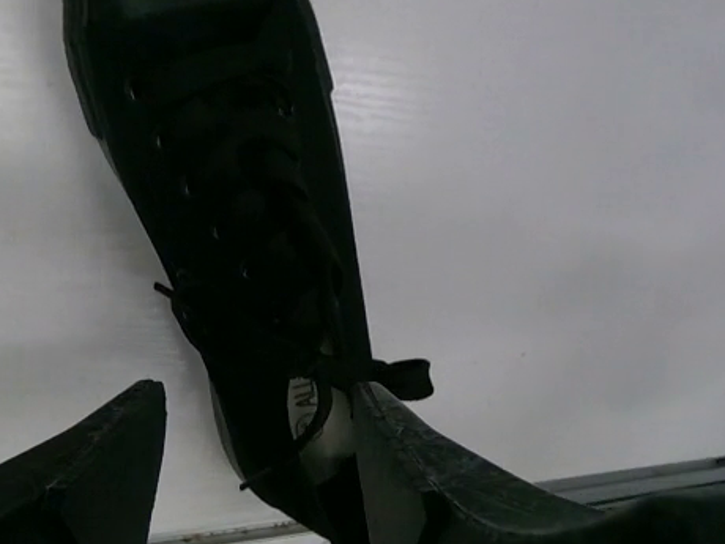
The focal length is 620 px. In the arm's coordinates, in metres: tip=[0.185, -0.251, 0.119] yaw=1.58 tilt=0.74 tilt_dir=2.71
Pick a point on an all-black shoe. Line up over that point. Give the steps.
All-black shoe: pixel (199, 62)
Where the gripper would land: (186, 326)
Gap right in the picture ≈ 0.004 m
Gap up in the picture ≈ 0.086 m
Picture right, in the arm's axes = (cos(yaw), sin(yaw)) = (cos(1.58), sin(1.58)) = (-0.009, 1.000)
Picture up, in the arm's axes = (-sin(yaw), cos(yaw)) = (-1.000, -0.009)
Move = gap right · picture right + gap up · picture up = 0.004 · (-0.009, 1.000) + 0.086 · (-1.000, -0.009) = (-0.086, 0.003) m
New position = tip + move = (0.185, -0.251) + (-0.086, 0.003) = (0.099, -0.248) m
Distance to move = √((-0.086)² + 0.003²) = 0.086 m
Lined up already (within 0.02 m)? 0.086 ≥ 0.02, so no
